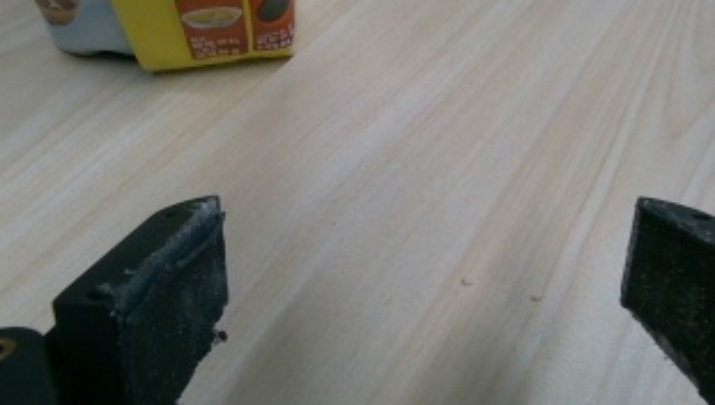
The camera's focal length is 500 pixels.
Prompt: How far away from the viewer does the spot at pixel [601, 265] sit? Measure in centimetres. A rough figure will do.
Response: 13 cm

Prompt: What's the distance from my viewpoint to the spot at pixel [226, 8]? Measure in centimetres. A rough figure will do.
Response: 13 cm

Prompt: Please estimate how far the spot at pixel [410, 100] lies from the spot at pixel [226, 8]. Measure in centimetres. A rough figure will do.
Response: 6 cm

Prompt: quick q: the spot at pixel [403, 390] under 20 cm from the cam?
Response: Yep

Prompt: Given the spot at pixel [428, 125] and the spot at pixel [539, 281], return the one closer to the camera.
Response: The spot at pixel [539, 281]

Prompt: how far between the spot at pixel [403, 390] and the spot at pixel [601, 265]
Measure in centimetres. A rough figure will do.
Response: 6 cm

